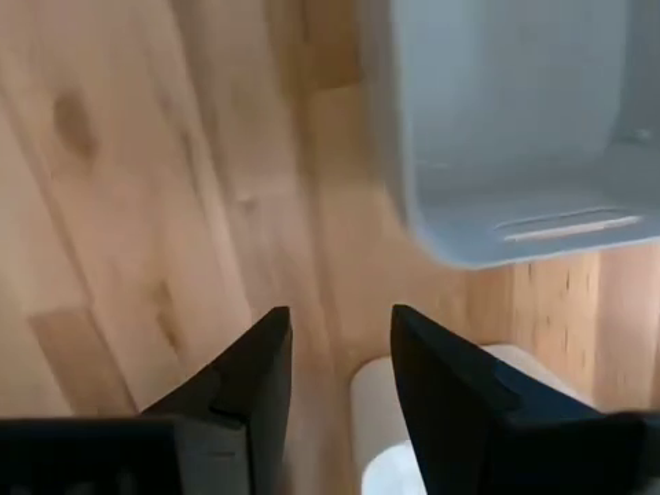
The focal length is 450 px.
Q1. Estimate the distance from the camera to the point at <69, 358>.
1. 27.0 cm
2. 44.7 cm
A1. 1. 27.0 cm

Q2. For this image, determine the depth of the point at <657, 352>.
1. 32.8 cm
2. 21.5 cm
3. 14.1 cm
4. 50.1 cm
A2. 1. 32.8 cm

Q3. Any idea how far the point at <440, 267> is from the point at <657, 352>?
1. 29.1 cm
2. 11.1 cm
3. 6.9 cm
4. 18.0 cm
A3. 4. 18.0 cm

